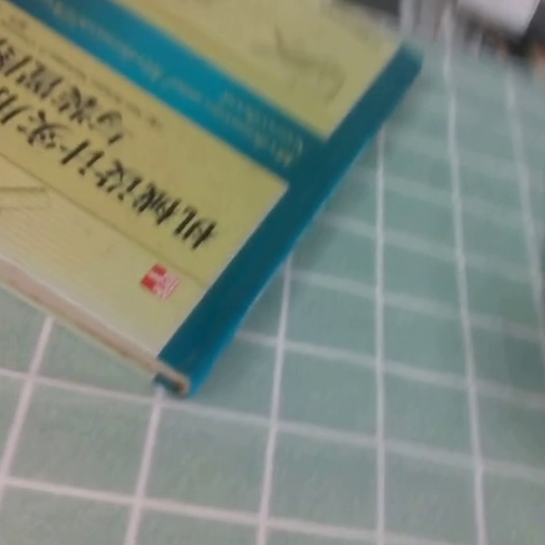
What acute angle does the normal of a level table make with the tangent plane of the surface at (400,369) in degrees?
around 90°
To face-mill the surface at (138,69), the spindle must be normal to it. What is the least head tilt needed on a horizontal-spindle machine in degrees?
around 88°
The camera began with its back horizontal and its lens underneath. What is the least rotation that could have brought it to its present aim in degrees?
around 35°
